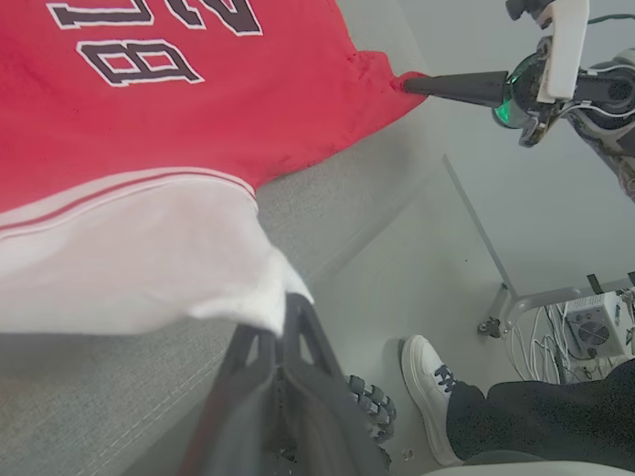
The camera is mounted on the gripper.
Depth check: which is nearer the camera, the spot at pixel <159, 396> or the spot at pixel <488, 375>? spot at pixel <159, 396>
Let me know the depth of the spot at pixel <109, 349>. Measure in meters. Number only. 0.213
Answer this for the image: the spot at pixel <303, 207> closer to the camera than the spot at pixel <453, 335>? Yes.
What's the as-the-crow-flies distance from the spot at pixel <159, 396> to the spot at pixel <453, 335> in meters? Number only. 1.320
